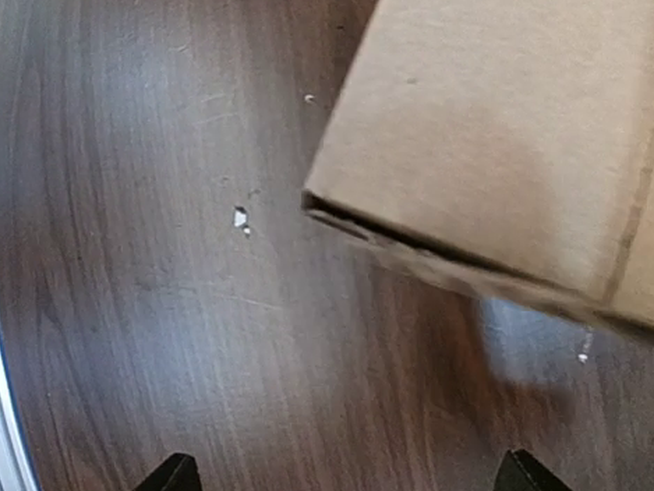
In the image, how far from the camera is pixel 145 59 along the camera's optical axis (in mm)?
216

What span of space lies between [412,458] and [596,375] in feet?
0.25

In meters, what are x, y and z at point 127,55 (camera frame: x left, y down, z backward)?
(0.105, -0.099, -0.220)

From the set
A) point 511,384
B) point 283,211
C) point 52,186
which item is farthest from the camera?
point 52,186

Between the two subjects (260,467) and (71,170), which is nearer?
(260,467)

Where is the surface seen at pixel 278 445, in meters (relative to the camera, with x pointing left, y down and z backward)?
(0.020, 0.083, -0.183)

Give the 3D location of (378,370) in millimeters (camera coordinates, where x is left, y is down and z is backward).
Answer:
(-19, 47, -175)

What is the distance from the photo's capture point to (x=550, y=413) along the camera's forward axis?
15.5cm

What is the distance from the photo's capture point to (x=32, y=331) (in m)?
0.23

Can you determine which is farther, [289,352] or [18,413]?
[18,413]

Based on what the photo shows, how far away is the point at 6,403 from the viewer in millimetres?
229

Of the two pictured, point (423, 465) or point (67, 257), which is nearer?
point (423, 465)

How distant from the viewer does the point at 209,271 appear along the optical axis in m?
0.20

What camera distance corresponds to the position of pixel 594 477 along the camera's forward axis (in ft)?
0.48

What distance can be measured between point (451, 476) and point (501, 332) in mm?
59

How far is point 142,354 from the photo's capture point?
0.20 metres

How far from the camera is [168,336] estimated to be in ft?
0.66

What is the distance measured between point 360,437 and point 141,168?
154 mm

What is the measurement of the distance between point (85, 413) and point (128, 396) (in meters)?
0.03

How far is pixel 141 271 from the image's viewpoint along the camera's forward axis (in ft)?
0.68

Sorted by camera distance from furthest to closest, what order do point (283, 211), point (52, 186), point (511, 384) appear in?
point (52, 186) → point (283, 211) → point (511, 384)

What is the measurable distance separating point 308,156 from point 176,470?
0.440 ft

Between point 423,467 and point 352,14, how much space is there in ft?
0.62
